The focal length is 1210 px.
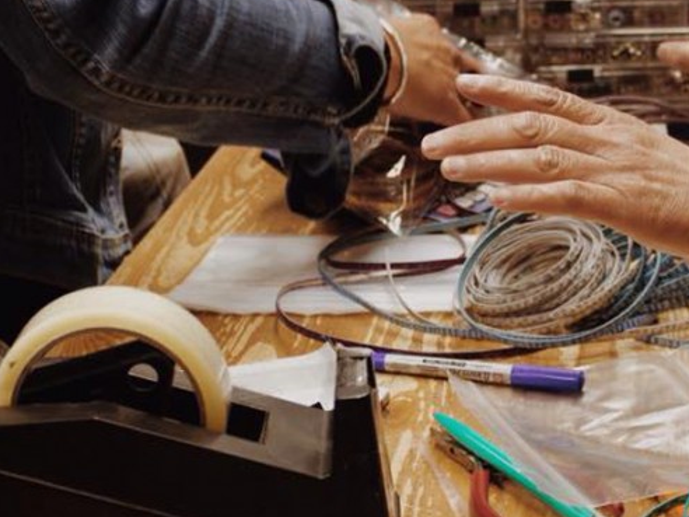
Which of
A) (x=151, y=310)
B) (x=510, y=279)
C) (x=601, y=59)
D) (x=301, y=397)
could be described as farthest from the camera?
(x=601, y=59)

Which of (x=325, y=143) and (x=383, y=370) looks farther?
(x=325, y=143)

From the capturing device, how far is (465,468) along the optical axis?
2.72ft

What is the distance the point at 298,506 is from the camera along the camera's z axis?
692 mm

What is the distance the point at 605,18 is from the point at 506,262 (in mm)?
552

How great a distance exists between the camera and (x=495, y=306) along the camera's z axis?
41.5 inches

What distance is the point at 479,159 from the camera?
2.84ft

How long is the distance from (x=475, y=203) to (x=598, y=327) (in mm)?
317

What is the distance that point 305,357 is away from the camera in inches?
38.9

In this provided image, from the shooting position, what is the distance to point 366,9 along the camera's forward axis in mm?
1185

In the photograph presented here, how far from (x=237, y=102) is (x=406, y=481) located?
1.41ft

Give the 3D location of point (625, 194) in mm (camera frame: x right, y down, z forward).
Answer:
(197, -45, 838)

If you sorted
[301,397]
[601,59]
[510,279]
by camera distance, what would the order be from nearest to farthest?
[301,397], [510,279], [601,59]

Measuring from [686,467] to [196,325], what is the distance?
35 centimetres

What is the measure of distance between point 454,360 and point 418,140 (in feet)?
1.34

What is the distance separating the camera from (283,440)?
28.3 inches

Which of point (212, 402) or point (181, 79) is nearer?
point (212, 402)

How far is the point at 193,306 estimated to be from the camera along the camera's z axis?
1138 mm

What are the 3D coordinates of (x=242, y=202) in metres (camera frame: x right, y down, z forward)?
(-0.12, -0.07, 1.42)

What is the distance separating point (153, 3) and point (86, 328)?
397 mm

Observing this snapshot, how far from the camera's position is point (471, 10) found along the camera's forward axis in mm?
1566

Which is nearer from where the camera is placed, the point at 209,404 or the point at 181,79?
the point at 209,404

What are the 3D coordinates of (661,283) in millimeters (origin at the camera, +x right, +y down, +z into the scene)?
(288, 23, 1085)
